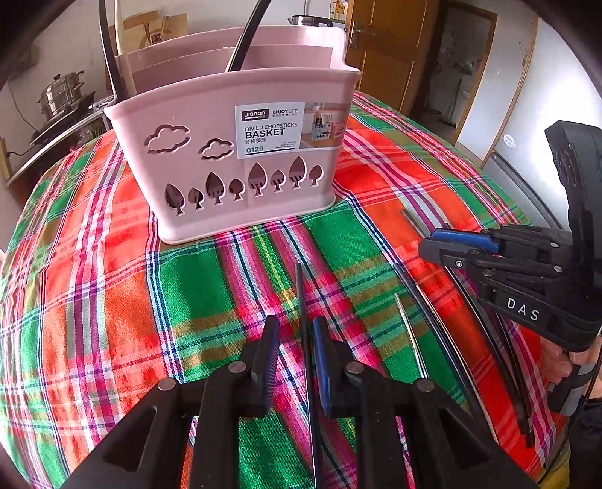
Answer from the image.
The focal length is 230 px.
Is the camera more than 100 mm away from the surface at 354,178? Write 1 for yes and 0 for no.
1
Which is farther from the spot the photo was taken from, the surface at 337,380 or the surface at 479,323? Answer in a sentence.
From the camera's viewpoint, the farther of the surface at 337,380 and the surface at 479,323 is the surface at 479,323.
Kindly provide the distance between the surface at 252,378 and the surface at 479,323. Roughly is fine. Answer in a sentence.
The surface at 479,323 lies at a distance from the surface at 252,378 of about 166 mm.
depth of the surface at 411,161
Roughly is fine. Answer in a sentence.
The camera depth at the surface at 411,161 is 241 mm.
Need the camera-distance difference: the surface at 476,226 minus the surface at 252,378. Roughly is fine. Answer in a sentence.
The additional distance from the camera to the surface at 476,226, beyond the surface at 252,378, is 115 mm.
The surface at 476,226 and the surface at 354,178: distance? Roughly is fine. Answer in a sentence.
The segment joining the surface at 476,226 and the surface at 354,178 has a length of 144 mm.
